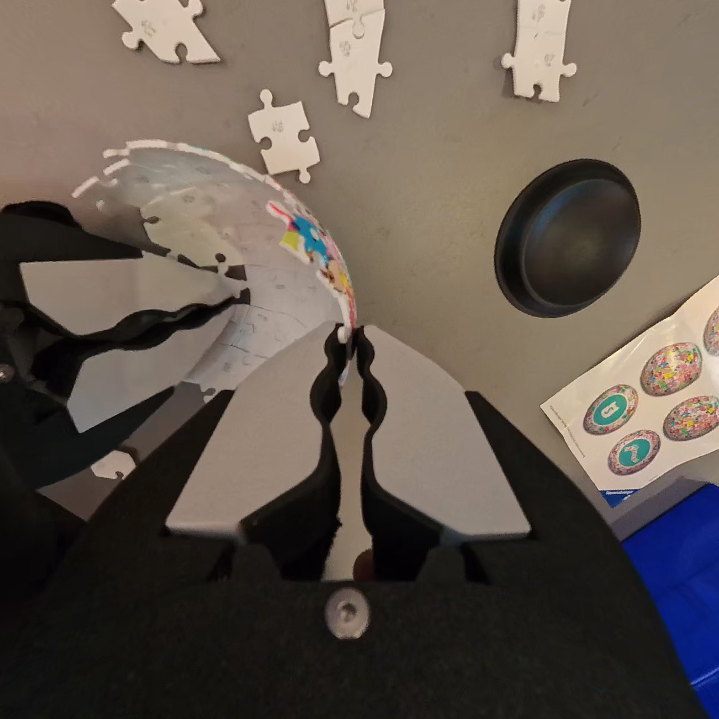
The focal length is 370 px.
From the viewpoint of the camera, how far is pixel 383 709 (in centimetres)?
4.1

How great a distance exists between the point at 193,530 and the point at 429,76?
214 mm

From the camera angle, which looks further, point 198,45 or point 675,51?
point 675,51

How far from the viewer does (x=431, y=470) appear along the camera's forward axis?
0.07m

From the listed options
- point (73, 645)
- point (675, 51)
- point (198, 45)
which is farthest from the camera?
point (675, 51)

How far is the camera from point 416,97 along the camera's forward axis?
7.22 inches

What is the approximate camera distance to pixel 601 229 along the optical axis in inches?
8.38

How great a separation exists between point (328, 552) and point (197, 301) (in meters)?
0.23

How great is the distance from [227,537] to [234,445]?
0.068 feet

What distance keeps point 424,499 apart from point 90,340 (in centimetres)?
14.6

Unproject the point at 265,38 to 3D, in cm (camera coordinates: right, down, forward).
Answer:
(-4.2, -14.4, 16.4)

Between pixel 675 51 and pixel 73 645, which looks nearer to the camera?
pixel 73 645

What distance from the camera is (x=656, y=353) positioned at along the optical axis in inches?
10.63

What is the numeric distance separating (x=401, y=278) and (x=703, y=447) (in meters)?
0.31

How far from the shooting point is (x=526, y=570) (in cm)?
5.8

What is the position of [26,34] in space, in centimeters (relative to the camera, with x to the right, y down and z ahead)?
(-13.9, -13.5, 15.1)

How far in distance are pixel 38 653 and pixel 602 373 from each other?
1.027ft

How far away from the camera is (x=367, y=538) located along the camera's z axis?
0.991 feet

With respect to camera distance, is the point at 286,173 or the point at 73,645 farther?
the point at 286,173

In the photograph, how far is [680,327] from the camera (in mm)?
262

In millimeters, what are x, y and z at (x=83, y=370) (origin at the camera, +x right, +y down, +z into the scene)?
(-100, 4, 132)

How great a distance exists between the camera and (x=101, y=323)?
13.4cm

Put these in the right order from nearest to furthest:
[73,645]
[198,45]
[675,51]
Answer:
[73,645] < [198,45] < [675,51]
